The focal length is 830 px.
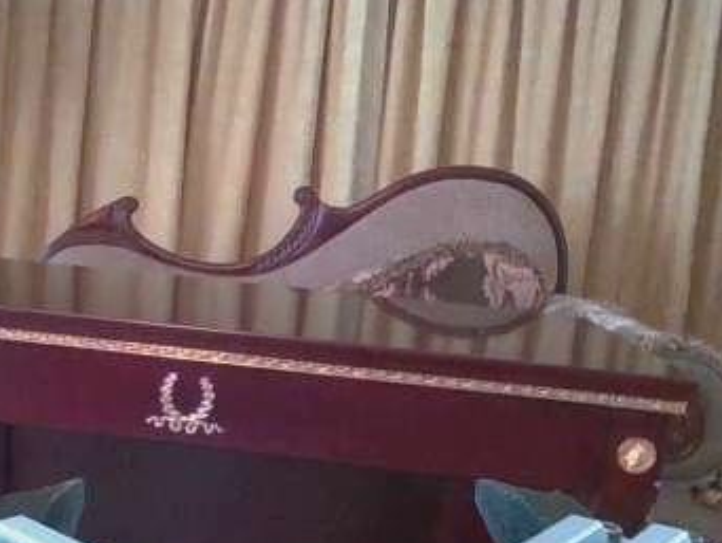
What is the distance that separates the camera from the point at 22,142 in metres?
3.046

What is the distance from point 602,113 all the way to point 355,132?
2.906 ft

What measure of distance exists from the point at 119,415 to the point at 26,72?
2.432 m

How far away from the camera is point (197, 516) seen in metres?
1.411

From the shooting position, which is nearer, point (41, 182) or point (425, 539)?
point (425, 539)

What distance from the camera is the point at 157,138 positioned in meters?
3.052

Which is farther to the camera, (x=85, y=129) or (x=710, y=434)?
(x=85, y=129)

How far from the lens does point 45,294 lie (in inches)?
43.29

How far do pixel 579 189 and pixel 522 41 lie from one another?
0.574 meters

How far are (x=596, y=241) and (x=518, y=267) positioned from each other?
36.59 inches

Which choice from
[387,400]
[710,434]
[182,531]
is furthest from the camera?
[710,434]

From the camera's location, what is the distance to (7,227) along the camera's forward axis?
10.115ft

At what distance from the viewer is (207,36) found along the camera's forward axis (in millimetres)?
3054

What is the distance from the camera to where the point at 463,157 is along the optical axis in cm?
317.0

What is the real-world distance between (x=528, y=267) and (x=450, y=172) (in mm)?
414

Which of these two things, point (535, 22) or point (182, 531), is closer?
point (182, 531)

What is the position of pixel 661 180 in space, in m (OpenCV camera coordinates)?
(1.079, -0.328, 3.207)

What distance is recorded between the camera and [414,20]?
3.099 m

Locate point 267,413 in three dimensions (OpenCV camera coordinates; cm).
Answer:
(-11.6, 17.3, 100.0)

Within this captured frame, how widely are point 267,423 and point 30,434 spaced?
626mm

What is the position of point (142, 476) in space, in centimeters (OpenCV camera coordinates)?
(-38.3, 35.9, 139.9)

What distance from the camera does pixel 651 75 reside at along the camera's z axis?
3144mm

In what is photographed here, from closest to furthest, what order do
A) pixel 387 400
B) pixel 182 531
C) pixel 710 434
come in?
pixel 387 400 < pixel 182 531 < pixel 710 434
